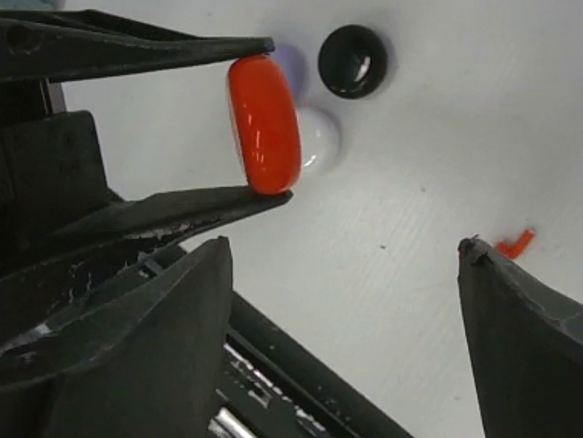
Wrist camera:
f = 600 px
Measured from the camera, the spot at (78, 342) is 8.8 cm away.
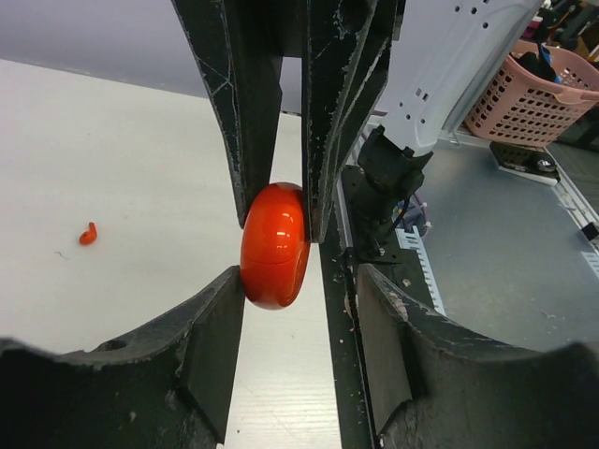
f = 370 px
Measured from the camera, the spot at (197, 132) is 59.8 cm away.
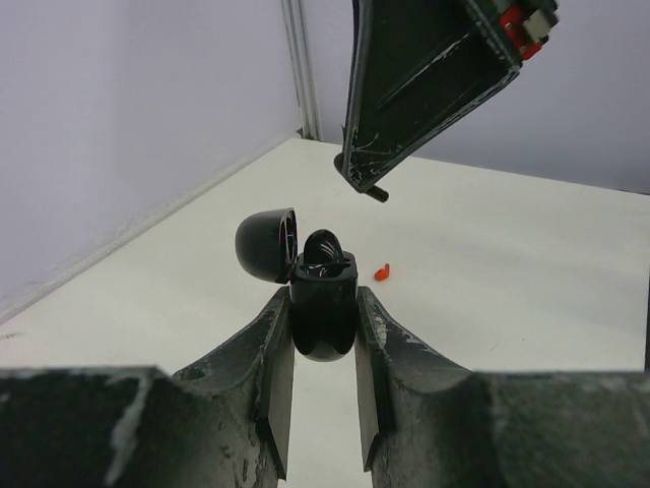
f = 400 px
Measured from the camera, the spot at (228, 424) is 5.0 cm away.
